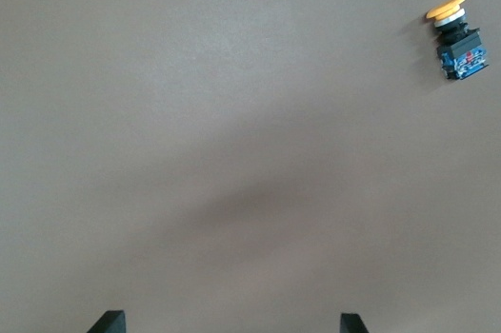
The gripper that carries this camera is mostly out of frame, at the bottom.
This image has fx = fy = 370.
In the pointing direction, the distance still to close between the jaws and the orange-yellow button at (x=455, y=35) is 24.5 cm.
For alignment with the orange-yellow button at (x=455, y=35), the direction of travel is right.
